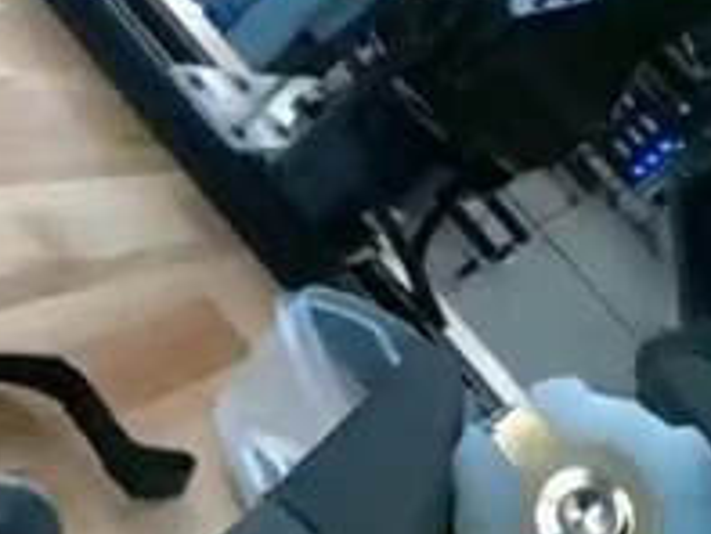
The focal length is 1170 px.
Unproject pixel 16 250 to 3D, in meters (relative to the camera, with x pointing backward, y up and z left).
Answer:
(-0.368, 0.006, 0.103)

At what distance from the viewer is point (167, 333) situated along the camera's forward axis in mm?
405

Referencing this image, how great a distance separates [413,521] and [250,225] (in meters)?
0.43

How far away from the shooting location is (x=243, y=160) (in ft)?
1.65

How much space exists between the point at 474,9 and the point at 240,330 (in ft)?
0.54

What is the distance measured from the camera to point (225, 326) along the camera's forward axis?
440 millimetres

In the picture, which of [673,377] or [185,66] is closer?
[673,377]

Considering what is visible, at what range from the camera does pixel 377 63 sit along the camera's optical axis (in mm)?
501

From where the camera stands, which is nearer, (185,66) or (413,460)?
(413,460)

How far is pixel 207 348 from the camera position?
41.7 centimetres

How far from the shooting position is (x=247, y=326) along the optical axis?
17.82 inches

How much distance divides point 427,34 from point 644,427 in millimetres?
423

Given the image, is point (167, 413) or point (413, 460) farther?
point (167, 413)

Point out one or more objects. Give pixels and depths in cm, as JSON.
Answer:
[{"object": "battery", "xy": [586, 514], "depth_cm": 8.2}]

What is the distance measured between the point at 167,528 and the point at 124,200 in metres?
0.16

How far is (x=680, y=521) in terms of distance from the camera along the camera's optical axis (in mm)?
81

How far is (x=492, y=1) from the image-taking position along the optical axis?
478 mm

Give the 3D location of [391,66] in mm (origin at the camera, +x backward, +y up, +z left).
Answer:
(-497, 86, -16)
